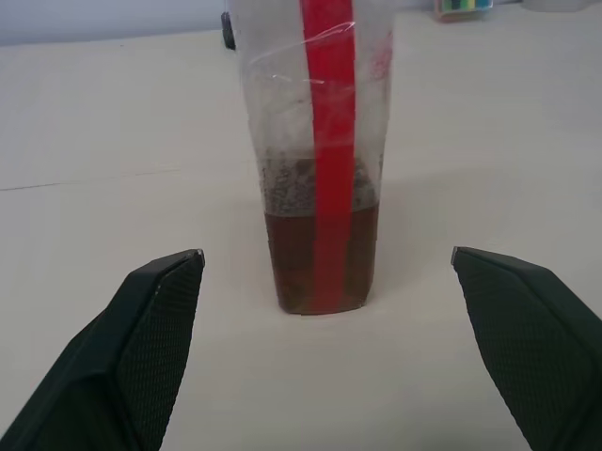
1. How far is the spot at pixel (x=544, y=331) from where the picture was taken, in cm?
6.6
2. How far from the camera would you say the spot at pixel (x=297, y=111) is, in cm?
12.1
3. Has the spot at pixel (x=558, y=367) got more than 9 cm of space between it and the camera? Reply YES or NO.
NO
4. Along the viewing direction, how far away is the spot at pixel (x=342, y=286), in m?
0.162
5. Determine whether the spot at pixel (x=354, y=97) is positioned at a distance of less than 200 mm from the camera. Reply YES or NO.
YES
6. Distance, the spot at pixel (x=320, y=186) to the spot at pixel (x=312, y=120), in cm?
2.4
